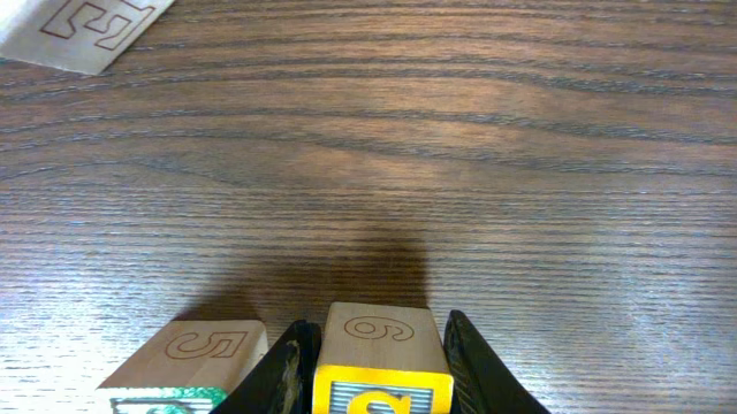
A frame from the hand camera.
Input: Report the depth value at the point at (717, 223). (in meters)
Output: 0.105 m
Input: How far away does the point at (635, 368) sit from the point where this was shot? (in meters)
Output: 0.114 m
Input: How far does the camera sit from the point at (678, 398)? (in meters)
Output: 0.115 m
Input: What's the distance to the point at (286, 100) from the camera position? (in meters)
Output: 0.101 m
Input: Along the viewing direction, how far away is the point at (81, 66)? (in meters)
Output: 0.091 m
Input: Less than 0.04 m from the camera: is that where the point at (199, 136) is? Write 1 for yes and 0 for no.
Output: 0
